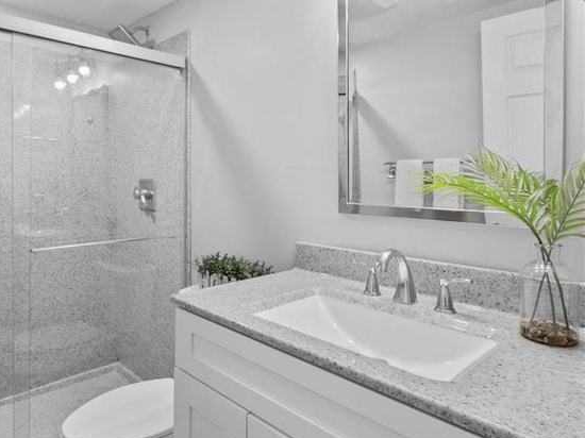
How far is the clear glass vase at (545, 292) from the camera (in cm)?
93.3
